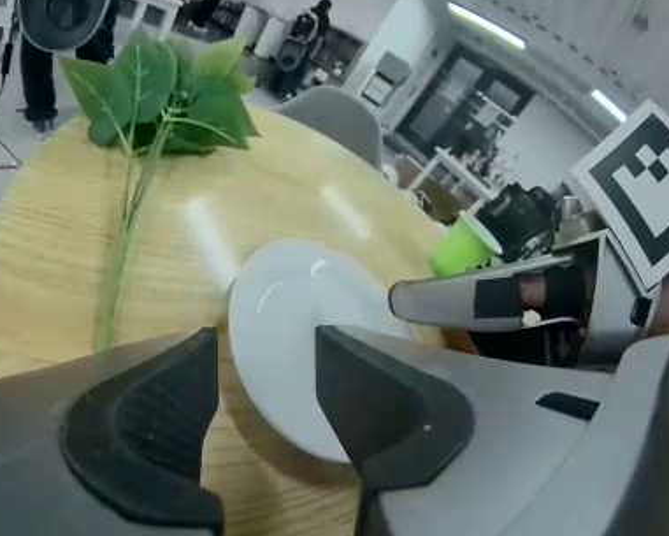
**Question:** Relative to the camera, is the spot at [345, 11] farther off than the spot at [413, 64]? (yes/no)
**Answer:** No

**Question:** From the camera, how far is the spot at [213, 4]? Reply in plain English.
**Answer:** From where the picture was taken, the spot at [213, 4] is about 8 feet away.

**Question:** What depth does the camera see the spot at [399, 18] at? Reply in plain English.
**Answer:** Seen from the camera, the spot at [399, 18] lies at a depth of 9 feet.

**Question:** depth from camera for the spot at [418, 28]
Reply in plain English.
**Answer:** The spot at [418, 28] lies at roughly 10 feet from the camera.

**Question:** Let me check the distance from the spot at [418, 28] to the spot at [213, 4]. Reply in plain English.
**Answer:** As the crow flies, the spot at [418, 28] to the spot at [213, 4] is 11 feet.

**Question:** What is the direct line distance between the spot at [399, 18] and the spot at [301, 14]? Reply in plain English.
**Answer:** The distance separating the spot at [399, 18] and the spot at [301, 14] is roughly 5 feet.

